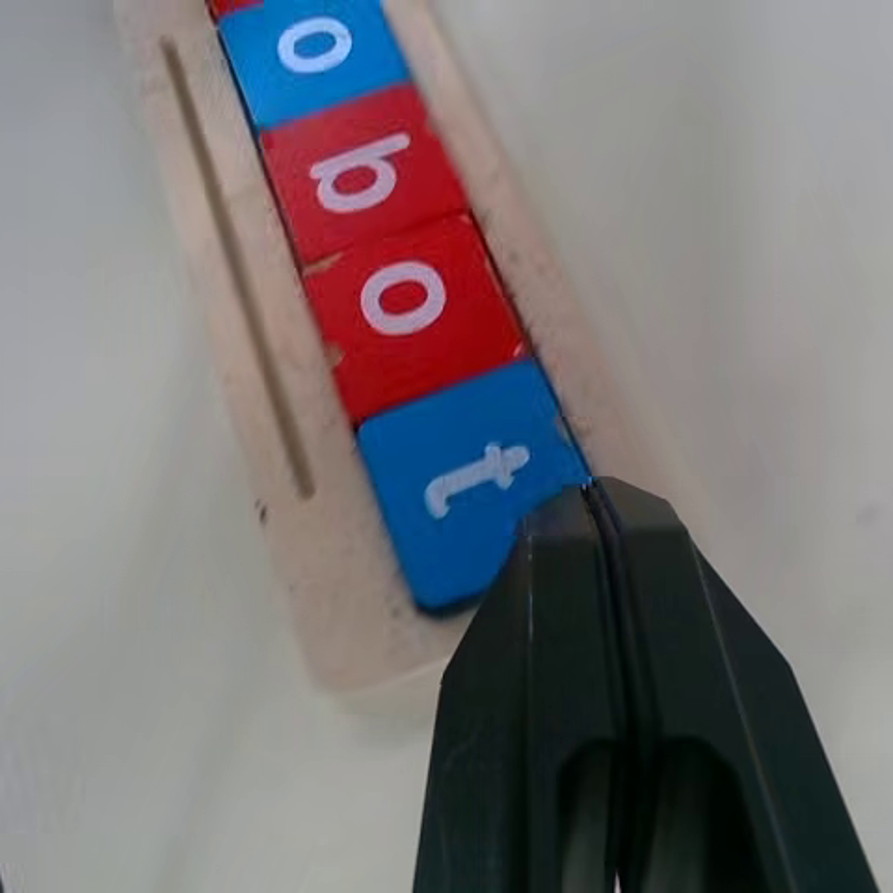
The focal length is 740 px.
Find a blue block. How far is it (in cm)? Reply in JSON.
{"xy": [469, 456], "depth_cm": 10.7}
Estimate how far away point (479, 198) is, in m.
0.13
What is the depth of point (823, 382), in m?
0.13
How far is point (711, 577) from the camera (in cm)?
7.3
